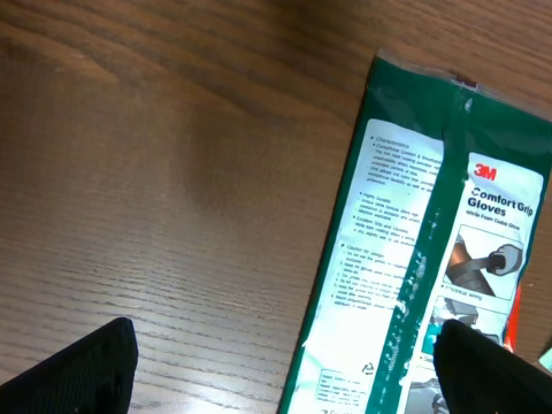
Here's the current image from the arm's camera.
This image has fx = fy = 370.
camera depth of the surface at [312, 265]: 237 mm
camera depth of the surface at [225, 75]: 224 mm
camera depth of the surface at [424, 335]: 235 mm
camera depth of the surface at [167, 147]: 220 mm
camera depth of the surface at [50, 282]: 214 mm
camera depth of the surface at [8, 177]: 208 mm
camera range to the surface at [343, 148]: 237 mm
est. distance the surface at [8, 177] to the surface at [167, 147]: 87 mm
